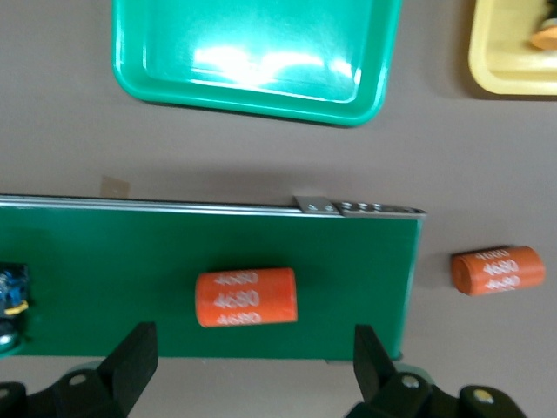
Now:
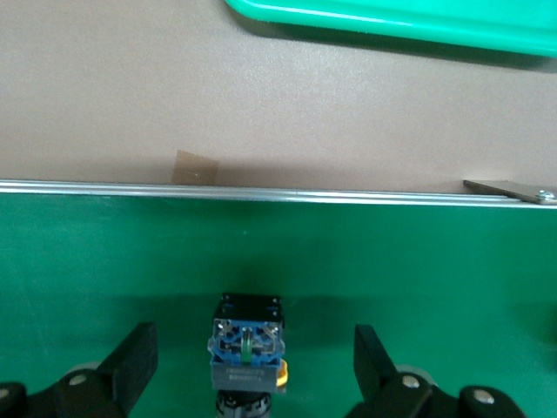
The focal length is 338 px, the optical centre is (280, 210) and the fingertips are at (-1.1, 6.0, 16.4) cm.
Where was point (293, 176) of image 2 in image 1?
[181, 192]
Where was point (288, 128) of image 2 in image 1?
[177, 162]
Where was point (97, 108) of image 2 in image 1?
[47, 147]
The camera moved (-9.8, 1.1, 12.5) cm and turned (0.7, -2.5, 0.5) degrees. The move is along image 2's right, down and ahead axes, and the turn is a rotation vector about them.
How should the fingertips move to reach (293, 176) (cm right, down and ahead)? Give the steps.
Match in image 1: (181, 192)
Lens distortion: small
Corrected for the turn = (181, 192) rotated by (-0.7, 2.5, -0.5) degrees = (197, 197)
Disparity in x = 197 − 293 = -96 px
Pixels from centre = 197 − 280 = -83 px
Depth = (focal length × move right − pixels from centre × move ahead) ÷ disparity = (338 × (-9.8) − (-83) × 12.5) ÷ (-96) = (-3312.4 − (-1037.5)) ÷ (-96) = -2274.9 ÷ (-96) = 23.7 cm
Right of the camera = (x − centre x) × depth ÷ focal length = (293 − 280) × 23.7 ÷ 338 = 0.9 cm
Down from the camera = (y − centre y) × depth ÷ focal length = (176 − 210) × 23.7 ÷ 338 = -2.4 cm
Offset = (right, down, depth) − fingertips = (0.9, -2.4, 23.7) − (-1.1, 6.0, 16.4) = (2.0, -8.4, 7.3) cm
Is that point where the fingertips would close? no
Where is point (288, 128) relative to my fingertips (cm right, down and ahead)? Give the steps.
Match in image 1: (177, 162)
Lens distortion: small
Corrected for the turn = (177, 162) rotated by (-0.7, 2.5, -0.5) degrees = (193, 168)
Disparity in x = 193 − 288 = -95 px
Pixels from centre = 193 − 280 = -87 px
Depth = (focal length × move right − pixels from centre × move ahead) ÷ disparity = (338 × (-9.8) − (-87) × 12.5) ÷ (-95) = (-3312.4 − (-1087.5)) ÷ (-95) = -2224.9 ÷ (-95) = 23.4 cm
Right of the camera = (x − centre x) × depth ÷ focal length = (288 − 280) × 23.4 ÷ 338 = 0.6 cm
Down from the camera = (y − centre y) × depth ÷ focal length = (128 − 210) × 23.4 ÷ 338 = -5.7 cm
Offset = (right, down, depth) − fingertips = (0.6, -5.7, 23.4) − (-1.1, 6.0, 16.4) = (1.7, -11.7, 7.0) cm
Is that point where the fingertips would close? no
